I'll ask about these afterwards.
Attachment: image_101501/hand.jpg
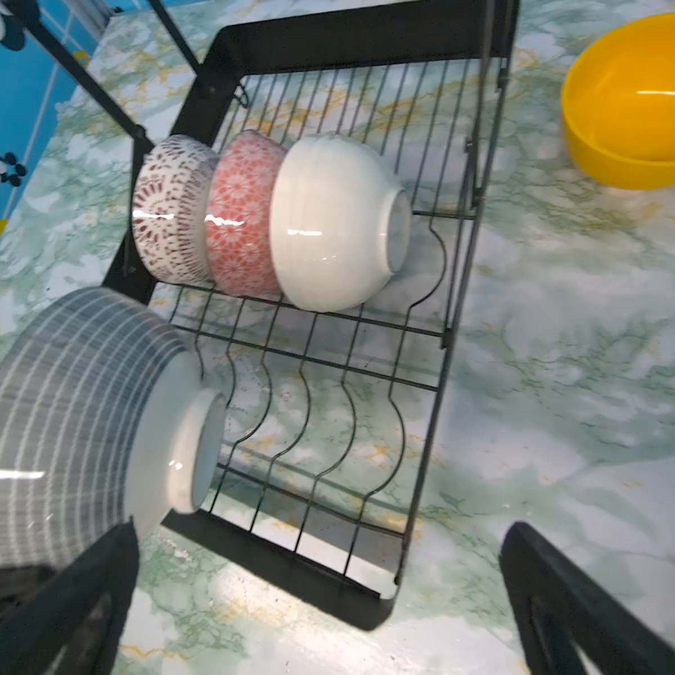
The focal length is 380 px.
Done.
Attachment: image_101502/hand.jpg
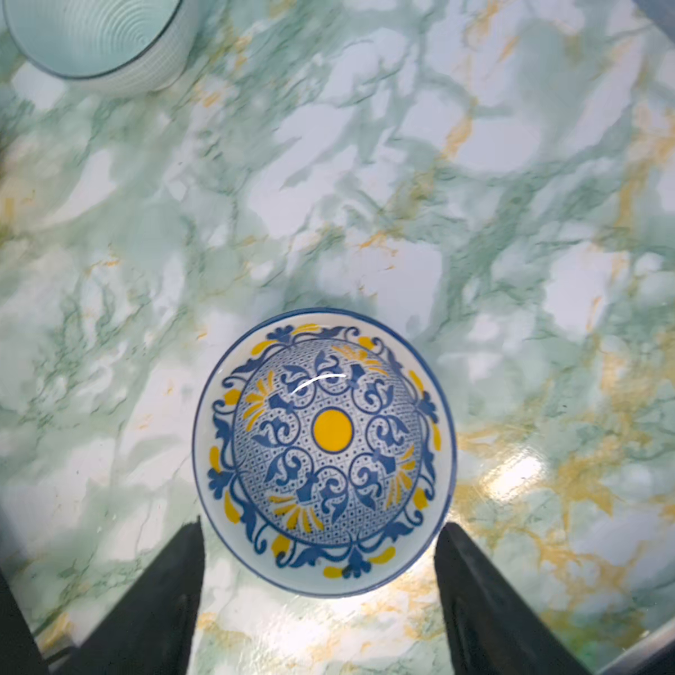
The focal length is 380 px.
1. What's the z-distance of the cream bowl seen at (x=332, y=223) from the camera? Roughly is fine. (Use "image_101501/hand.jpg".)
I'd say 22 cm.
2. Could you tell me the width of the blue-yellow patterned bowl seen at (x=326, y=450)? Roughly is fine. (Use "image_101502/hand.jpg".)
Just about 12 cm.
